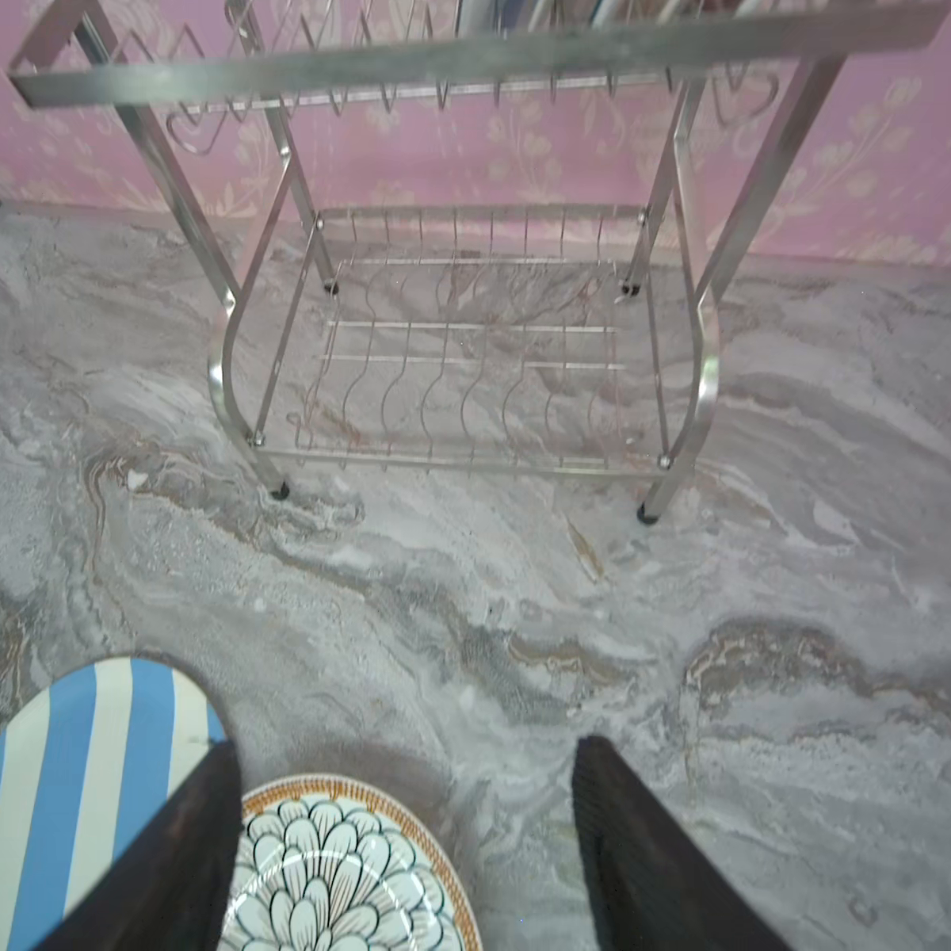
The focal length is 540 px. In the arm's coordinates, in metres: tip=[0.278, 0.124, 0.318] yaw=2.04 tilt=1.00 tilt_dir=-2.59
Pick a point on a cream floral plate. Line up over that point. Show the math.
Cream floral plate: at (345, 880)
Spot straight below the gripper: (455, 791)
Gap right in the image ≈ -0.072 m
Gap up in the image ≈ -0.047 m
Image right, in the arm's axes = (cos(yaw), sin(yaw)) = (cos(2.04), sin(2.04)) = (-0.452, 0.892)
Image up, in the arm's axes = (-sin(yaw), cos(yaw)) = (-0.892, -0.452)
Move = gap right × image right + gap up × image up = -0.072 × (-0.452, 0.892) + (-0.047) × (-0.892, -0.452) = (0.074, -0.043) m
New position = tip + move = (0.278, 0.124) + (0.074, -0.043) = (0.352, 0.081) m
Length of the move = √(0.074² + (-0.043)²) = 0.086 m
Lined up to begin with (within 0.02 m)? 0.086 ≥ 0.02, so no
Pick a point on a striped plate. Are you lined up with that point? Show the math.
Striped plate: at (92, 758)
Spot straight below the gripper: (455, 791)
Gap right in the image ≈ -0.265 m
Gap up in the image ≈ 0.020 m
Image right, in the arm's axes = (cos(yaw), sin(yaw)) = (cos(2.04), sin(2.04)) = (-0.452, 0.892)
Image up, in the arm's axes = (-sin(yaw), cos(yaw)) = (-0.892, -0.452)
Move = gap right × image right + gap up × image up = -0.265 × (-0.452, 0.892) + 0.020 × (-0.892, -0.452) = (0.102, -0.245) m
New position = tip + move = (0.278, 0.124) + (0.102, -0.245) = (0.380, -0.121) m
Length of the move = √(0.102² + (-0.245)²) = 0.265 m
Lined up (within 0.02 m)? 0.265 ≥ 0.02, so no
